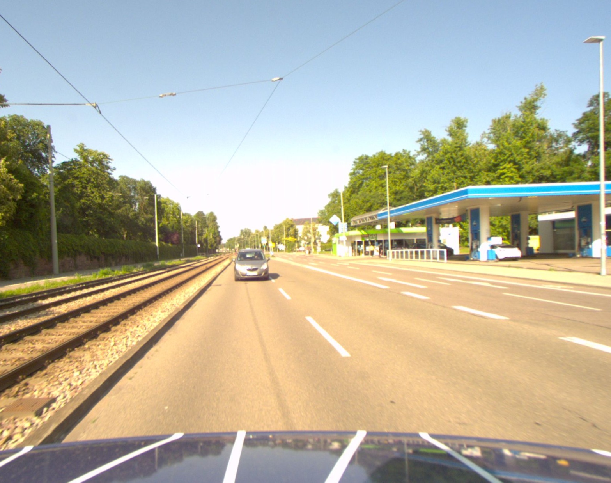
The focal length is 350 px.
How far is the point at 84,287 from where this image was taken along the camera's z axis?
637 inches

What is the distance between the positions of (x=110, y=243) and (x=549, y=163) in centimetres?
6207

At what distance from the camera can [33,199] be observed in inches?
771

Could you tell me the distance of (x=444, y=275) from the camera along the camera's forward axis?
22.1 metres

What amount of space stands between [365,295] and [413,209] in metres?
25.2

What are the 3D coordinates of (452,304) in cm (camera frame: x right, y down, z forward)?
(392, 178, 1076)

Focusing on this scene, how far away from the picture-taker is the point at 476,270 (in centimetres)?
2398

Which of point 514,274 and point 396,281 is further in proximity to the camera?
point 514,274

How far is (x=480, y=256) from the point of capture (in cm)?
3276

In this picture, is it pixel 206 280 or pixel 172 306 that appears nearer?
pixel 172 306

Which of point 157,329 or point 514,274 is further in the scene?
point 514,274

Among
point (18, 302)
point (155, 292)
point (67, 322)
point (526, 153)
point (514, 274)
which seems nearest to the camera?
point (67, 322)

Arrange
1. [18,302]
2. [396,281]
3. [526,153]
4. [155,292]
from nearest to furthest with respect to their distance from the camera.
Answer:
[18,302] → [155,292] → [396,281] → [526,153]

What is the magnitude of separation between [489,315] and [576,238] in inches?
1260

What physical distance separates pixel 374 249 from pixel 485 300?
42.7 meters

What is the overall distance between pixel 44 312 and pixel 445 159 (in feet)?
220

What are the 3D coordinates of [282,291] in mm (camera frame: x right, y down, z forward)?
(-1059, 1960, 13956)

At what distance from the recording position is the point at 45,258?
2123 cm

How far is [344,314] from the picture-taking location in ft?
29.5

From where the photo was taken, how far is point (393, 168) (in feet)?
275

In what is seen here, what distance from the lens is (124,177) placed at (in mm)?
63523

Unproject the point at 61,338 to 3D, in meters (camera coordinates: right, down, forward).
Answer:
(-5.21, 2.06, 6.65)

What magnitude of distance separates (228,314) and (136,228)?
176 feet
